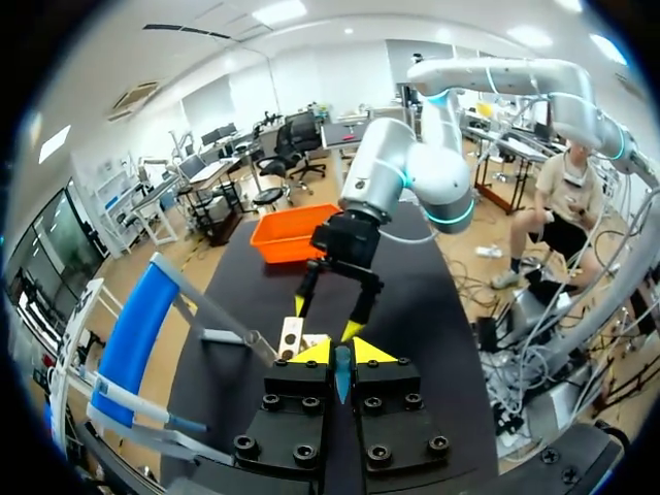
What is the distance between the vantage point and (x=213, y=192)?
8.392 feet

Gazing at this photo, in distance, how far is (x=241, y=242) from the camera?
2.368 feet

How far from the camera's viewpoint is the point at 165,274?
0.912 ft

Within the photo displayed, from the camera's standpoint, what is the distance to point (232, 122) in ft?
13.688

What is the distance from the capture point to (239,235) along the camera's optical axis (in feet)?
2.498

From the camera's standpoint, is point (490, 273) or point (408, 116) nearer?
point (490, 273)

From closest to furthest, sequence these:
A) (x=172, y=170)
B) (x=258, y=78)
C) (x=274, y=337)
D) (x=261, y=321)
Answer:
(x=274, y=337), (x=261, y=321), (x=172, y=170), (x=258, y=78)

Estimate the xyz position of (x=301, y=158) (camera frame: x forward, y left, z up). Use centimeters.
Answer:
(249.7, 49.2, 124.2)

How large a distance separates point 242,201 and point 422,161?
2.997 meters

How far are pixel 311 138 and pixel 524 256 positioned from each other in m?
3.064

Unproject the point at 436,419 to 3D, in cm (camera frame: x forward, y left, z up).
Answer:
(27.2, -16.2, -27.4)

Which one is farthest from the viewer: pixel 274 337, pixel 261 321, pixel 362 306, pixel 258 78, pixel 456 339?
pixel 258 78

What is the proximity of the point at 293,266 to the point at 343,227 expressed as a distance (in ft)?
1.061

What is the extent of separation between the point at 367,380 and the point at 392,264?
1.596 feet

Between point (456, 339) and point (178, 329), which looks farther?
point (178, 329)

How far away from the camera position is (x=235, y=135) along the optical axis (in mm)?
4195

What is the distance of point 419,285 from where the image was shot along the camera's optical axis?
1.617 feet

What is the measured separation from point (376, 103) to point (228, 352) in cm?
523.0

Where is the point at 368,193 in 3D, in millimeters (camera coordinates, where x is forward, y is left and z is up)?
(317, -41, 97)

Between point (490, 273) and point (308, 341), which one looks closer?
point (308, 341)

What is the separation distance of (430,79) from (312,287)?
0.579 metres

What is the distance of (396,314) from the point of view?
0.448 meters

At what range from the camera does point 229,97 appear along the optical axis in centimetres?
370.5
